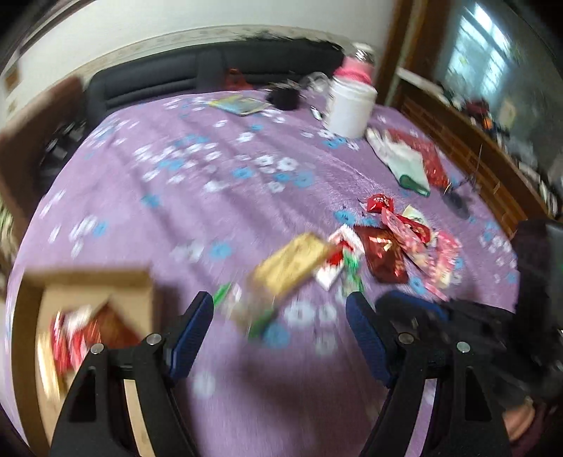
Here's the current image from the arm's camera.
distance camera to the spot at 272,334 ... 16.6 cm
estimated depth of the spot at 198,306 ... 9.8 cm
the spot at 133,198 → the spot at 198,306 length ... 21.3 cm
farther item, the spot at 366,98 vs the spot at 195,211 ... the spot at 366,98
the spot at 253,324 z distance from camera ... 16.2 cm
